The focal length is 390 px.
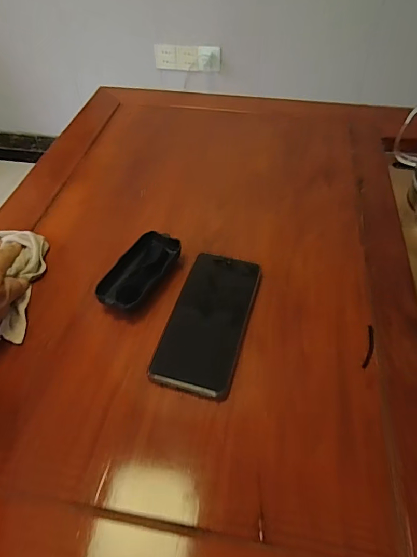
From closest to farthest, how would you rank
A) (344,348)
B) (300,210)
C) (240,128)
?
(344,348) → (300,210) → (240,128)

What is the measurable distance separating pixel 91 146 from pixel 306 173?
0.35m

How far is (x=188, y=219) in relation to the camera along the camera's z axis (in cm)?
52.3

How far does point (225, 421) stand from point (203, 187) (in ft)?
1.14

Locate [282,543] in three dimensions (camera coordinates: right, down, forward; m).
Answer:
(0.053, 0.188, 0.277)

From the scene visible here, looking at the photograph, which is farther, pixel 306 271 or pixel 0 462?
pixel 306 271

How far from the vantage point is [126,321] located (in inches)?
16.11

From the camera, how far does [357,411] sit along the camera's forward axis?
349mm

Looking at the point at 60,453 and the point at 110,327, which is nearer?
the point at 60,453

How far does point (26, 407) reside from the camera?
352mm

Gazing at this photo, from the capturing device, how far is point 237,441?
0.33 meters

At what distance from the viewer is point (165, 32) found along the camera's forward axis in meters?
1.61

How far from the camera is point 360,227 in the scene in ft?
1.70

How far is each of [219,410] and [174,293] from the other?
0.443 ft

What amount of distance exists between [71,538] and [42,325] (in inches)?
7.92

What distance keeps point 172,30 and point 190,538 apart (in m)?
1.81

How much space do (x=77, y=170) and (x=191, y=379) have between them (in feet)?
1.31

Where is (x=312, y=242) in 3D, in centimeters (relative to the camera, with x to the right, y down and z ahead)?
(13.3, -4.5, 49.5)

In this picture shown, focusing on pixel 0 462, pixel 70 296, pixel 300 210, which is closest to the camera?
pixel 0 462

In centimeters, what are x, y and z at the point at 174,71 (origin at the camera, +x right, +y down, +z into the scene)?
(-14.6, -87.2, 164.2)

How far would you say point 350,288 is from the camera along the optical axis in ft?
1.46

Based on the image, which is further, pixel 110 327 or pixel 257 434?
pixel 110 327

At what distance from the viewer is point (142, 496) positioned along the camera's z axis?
0.30 m
